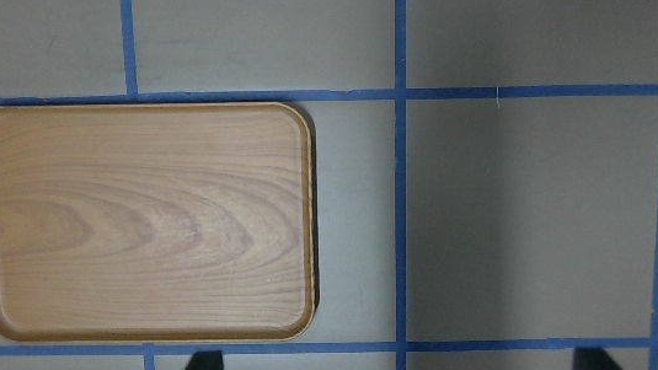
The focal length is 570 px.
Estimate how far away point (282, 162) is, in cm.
52.0
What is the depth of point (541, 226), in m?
0.527
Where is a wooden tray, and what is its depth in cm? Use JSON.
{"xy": [138, 223], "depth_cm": 52.8}
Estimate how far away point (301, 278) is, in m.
0.534
